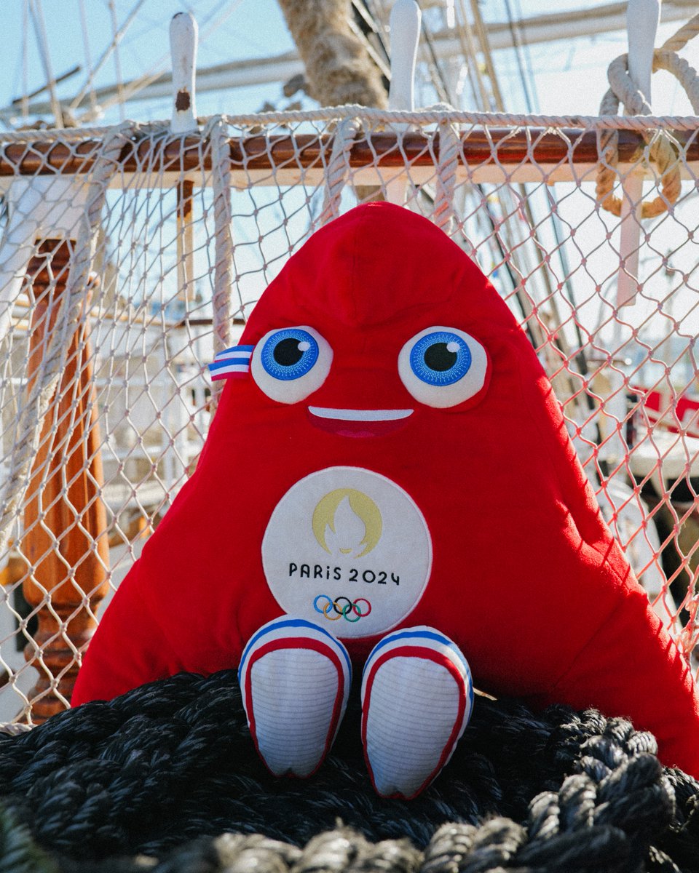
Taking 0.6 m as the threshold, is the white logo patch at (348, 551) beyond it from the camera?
Yes.
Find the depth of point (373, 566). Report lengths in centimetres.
Approximately 125.6 cm.
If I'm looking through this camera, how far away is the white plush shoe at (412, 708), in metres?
Approximately 1.116 m.
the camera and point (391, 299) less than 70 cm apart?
No.
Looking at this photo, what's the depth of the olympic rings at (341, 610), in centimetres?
Approximately 125.3 cm.
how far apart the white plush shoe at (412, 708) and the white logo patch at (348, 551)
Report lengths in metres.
Approximately 0.215 m.
